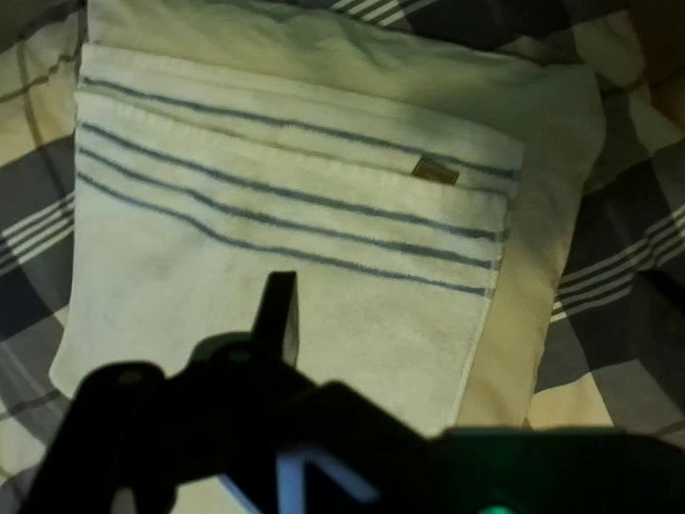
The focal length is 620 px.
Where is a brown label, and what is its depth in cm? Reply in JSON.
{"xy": [431, 170], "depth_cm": 46.2}
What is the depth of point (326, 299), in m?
0.490
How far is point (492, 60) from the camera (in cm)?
49.3
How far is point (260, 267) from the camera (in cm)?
49.2
